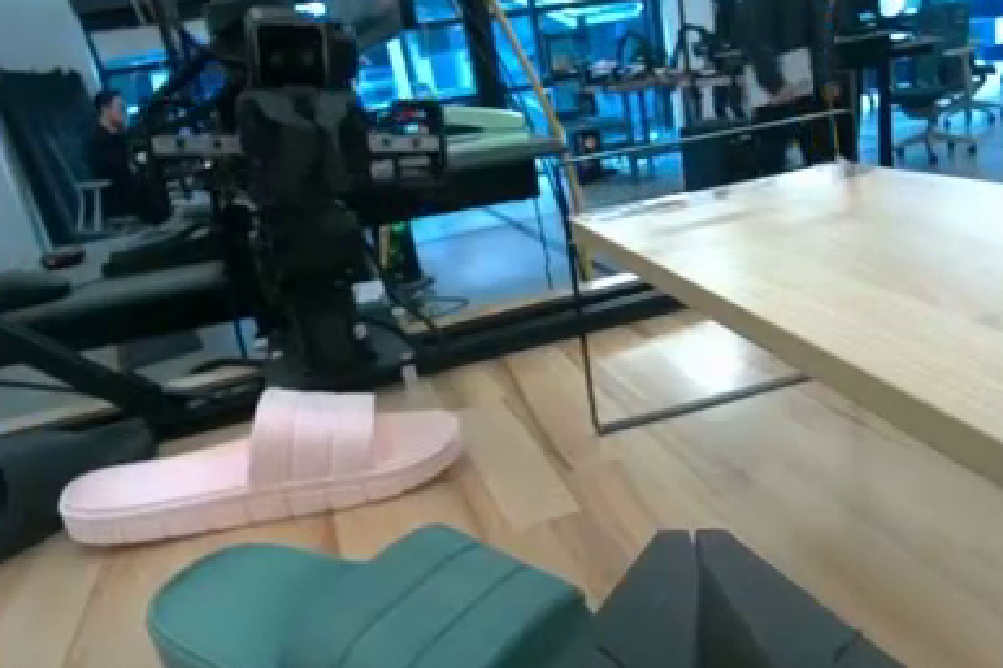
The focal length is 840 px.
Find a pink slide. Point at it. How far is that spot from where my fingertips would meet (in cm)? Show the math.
Where the fingertips would meet: at (702, 553), depth: about 10.9 cm
Pink slide: at (328, 456), depth: about 52.5 cm
Forward = object depth - fingertip depth = 52.5 - 10.9 = 41.6 cm
Right of the fingertips: about -19.4 cm
Down from the fingertips: about 1.0 cm
Total distance = sqrt(forward^2 + right^2 + down^2) = sqrt(41.6^2 + (-19.4)^2 + 1.0^2) = 45.9 cm
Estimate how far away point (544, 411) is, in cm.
62.6
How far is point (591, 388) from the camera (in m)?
0.613
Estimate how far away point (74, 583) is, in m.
0.490
